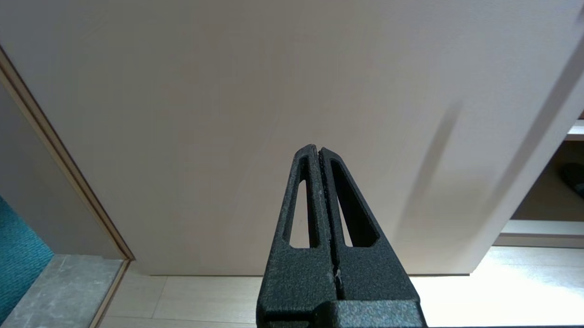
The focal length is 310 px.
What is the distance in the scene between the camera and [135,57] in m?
0.48

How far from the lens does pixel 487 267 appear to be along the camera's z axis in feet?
2.90

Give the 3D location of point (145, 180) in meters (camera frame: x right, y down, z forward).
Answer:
(-0.307, 0.034, 0.642)

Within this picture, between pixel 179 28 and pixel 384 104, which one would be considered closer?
pixel 179 28

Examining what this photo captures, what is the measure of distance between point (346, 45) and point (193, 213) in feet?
1.61

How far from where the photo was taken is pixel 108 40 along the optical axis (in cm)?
46.2

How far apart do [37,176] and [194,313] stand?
0.50m

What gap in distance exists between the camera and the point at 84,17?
0.44m

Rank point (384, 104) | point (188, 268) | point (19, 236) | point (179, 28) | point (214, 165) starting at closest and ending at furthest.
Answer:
point (179, 28), point (384, 104), point (214, 165), point (188, 268), point (19, 236)

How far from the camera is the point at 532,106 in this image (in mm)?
524

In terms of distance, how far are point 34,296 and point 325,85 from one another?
37.61 inches

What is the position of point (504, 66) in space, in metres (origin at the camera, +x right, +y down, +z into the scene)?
(0.331, -0.152, 0.481)

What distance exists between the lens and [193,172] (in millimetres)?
626

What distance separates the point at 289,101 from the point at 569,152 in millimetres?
1181

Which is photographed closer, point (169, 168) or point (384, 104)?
point (384, 104)

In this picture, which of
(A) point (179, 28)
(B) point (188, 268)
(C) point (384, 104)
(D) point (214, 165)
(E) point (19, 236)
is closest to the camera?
(A) point (179, 28)

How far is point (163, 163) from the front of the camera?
61.1 centimetres

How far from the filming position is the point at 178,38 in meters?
0.46

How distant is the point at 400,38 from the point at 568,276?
0.89 meters

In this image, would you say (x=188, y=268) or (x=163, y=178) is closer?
(x=163, y=178)

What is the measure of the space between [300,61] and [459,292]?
29.78 inches

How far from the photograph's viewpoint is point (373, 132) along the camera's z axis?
56.0 centimetres

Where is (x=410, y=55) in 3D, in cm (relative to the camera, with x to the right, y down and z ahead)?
(18.1, -16.5, 47.2)
